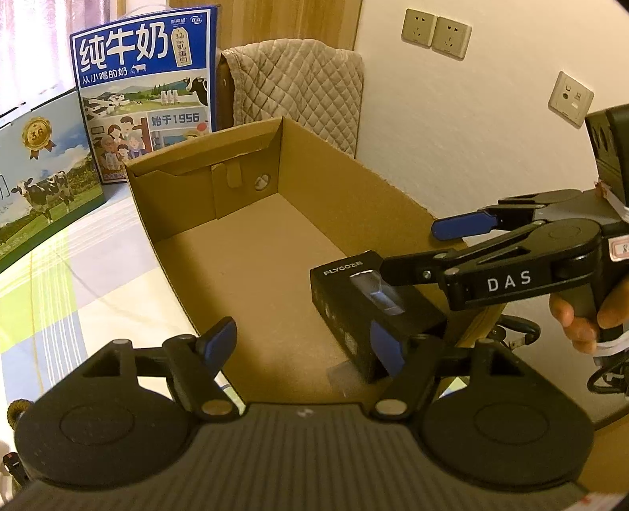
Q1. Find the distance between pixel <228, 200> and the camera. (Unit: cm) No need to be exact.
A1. 39cm, roughly.

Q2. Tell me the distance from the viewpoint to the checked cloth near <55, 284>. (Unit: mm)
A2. Estimated at 280mm.

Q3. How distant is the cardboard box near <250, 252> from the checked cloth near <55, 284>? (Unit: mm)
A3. roughly 280mm

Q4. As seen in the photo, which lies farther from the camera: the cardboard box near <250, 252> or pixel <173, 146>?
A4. The more distant is the cardboard box near <250, 252>.

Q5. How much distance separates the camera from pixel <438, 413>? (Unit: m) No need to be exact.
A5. Close to 0.06m.

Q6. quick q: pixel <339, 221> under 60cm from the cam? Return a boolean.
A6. True

